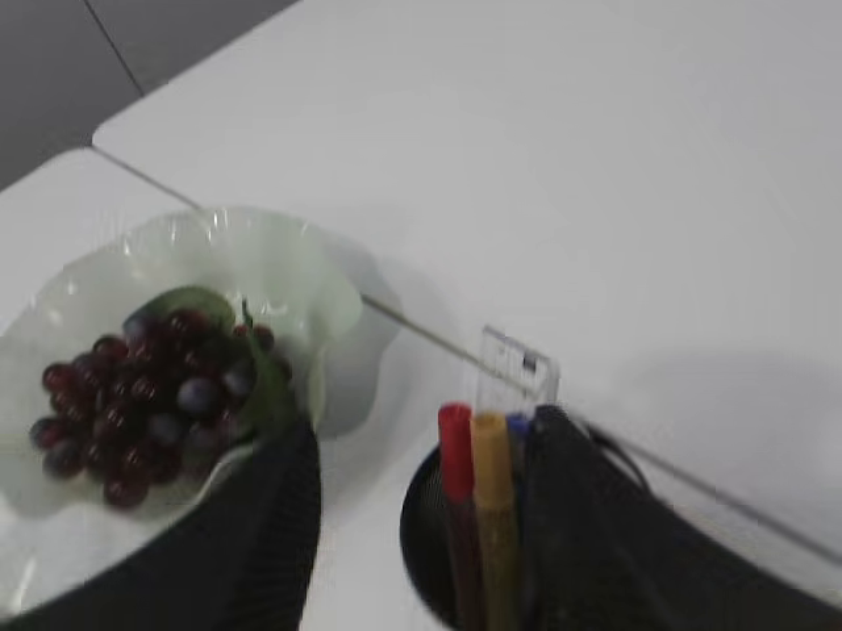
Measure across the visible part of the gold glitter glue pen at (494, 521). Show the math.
True span ≈ 1.2 cm
Opposite edges: (477, 523), (515, 520)
Apparent span = √((515 − 477)² + (523 − 520)²) = 38 px
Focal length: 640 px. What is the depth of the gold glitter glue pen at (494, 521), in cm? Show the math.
Depth = focal length × true span ÷ apparent span = 640 × 1.2 ÷ 38 = 20.2 cm
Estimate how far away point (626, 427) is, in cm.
33.1
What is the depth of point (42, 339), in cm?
40.5
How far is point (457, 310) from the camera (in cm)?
40.5
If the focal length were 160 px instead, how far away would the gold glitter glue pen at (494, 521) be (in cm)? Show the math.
Depth = focal length × true span ÷ apparent span = 160 × 1.2 ÷ 38 = 5.1 cm
